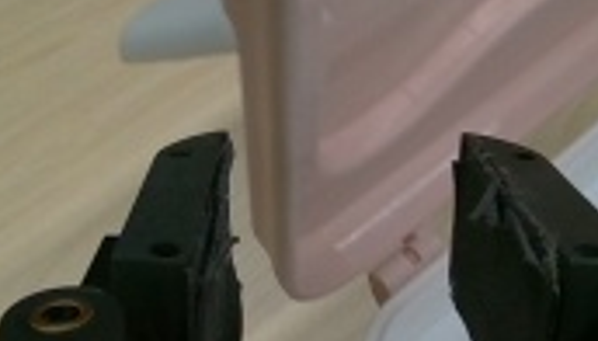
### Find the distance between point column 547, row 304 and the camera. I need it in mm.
75

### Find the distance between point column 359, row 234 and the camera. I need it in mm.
183

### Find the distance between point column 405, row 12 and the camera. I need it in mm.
175

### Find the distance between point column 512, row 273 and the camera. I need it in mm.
83

